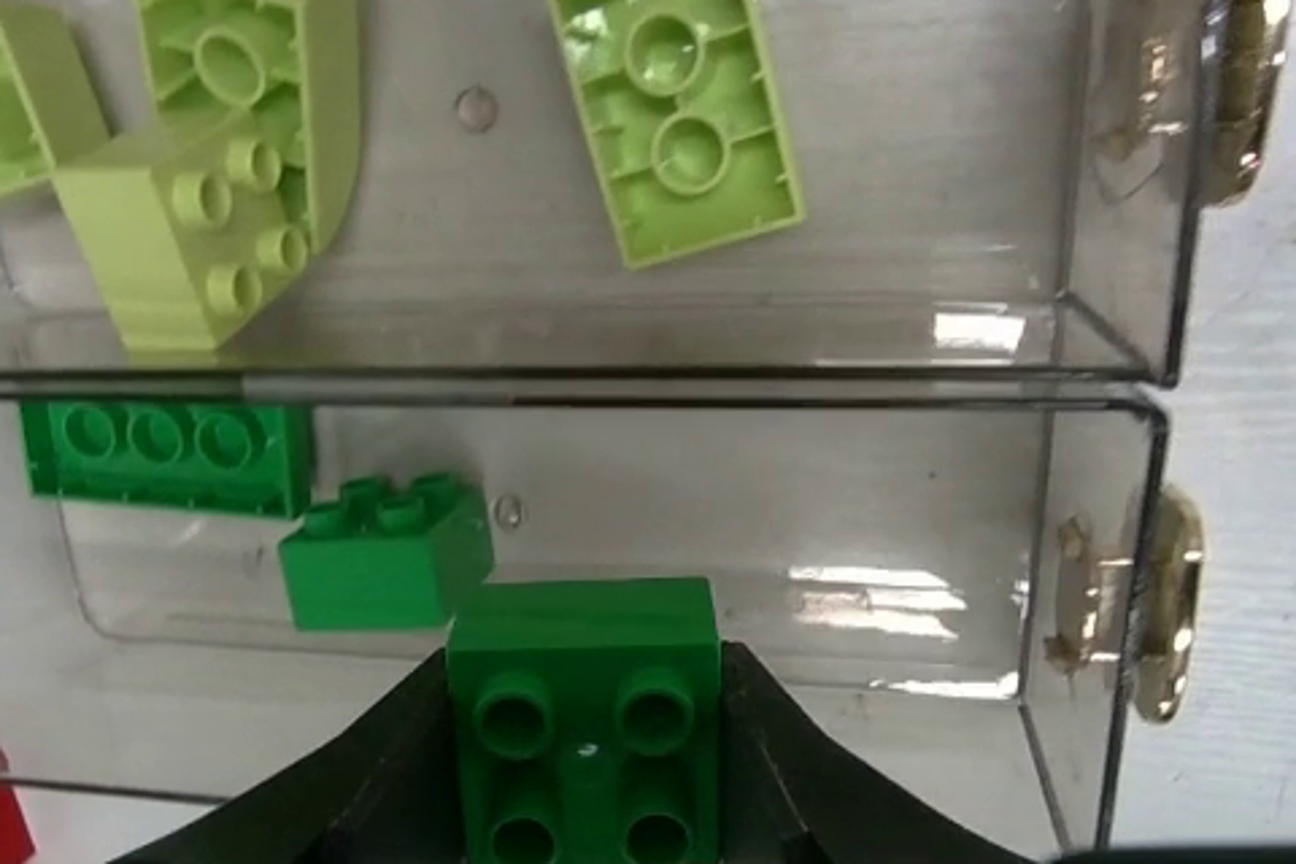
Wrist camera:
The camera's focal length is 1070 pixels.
When swapping the dark green lego at column 379, row 560 and the green brick at column 584, row 684, which object travels toward the right of the frame: the dark green lego at column 379, row 560 or the green brick at column 584, row 684?
[a] the dark green lego
[b] the green brick
Answer:
a
A curtain drawn sideways across the camera's view hides the green brick at column 584, row 684 sooner than the dark green lego at column 379, row 560. Was it drawn from the right or left?
[a] right
[b] left
Answer:
a
